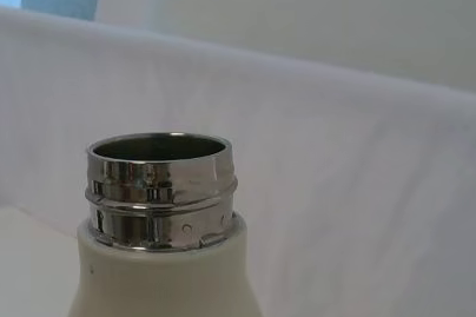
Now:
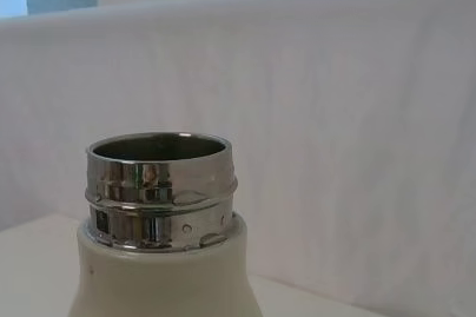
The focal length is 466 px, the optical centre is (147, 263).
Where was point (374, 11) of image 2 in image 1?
[344, 99]
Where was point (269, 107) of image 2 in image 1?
[239, 158]
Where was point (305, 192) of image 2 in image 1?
[256, 240]
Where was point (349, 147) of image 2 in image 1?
[301, 209]
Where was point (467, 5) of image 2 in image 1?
[416, 116]
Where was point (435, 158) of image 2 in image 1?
[370, 235]
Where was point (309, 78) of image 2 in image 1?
[279, 141]
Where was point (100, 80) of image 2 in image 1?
[87, 93]
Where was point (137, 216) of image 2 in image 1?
moved
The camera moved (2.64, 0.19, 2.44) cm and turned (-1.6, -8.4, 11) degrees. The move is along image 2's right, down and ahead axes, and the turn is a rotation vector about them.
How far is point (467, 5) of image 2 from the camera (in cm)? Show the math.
In image 1: (416, 116)
Lens distortion: small
Without the rotation = (416, 116) rotated by (1.6, 8.4, -11) degrees = (480, 25)
Parallax in y = 25 − 5 = 20 px
Pixels from centre = 25 − 263 = -238 px
Depth = (focal length × move down − pixels from centre × move ahead) / parallax = (466 × 0.19 − (-238) × 2.44) / 20 = (88.54 − (-580.72)) / 20 = 669.26 / 20 = 33.5 cm
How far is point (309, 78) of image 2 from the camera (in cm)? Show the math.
In image 1: (279, 141)
Lens distortion: small
Without the rotation = (279, 141) rotated by (1.6, 8.4, -11) degrees = (328, 89)
Parallax in x = 328 − 309 = 19 px
Pixels from centre = 328 − 147 = 181 px
Depth = (focal length × move right − pixels from centre × move ahead) / parallax = (466 × 2.64 − 181 × 2.44) / 19 = (1230.24 − 441.64) / 19 = 788.6 / 19 = 41.5 cm
